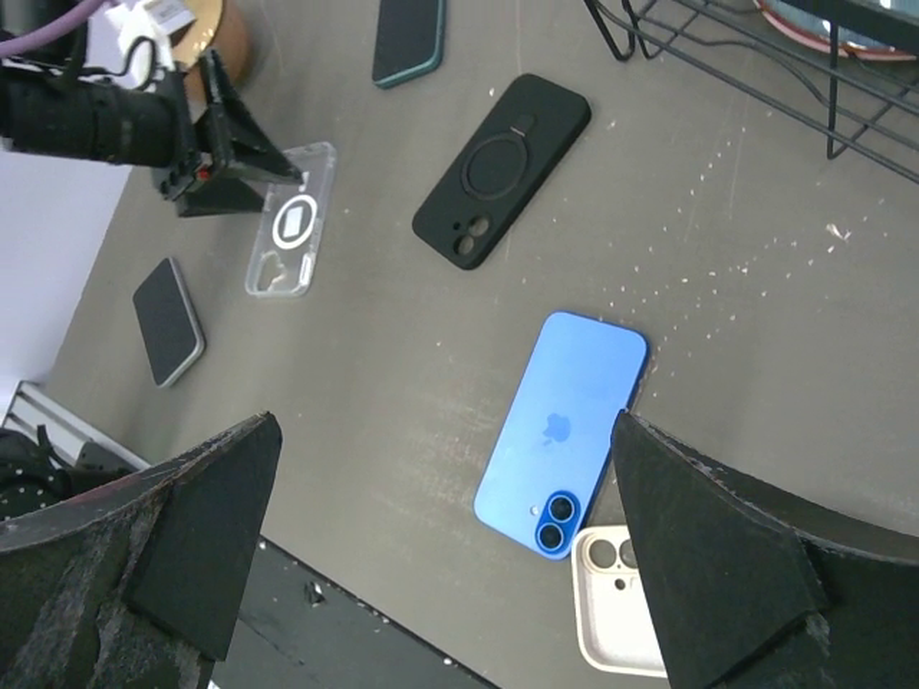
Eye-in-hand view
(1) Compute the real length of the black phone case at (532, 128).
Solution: approx. 0.150 metres
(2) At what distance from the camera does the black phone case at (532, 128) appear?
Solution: approx. 0.412 metres
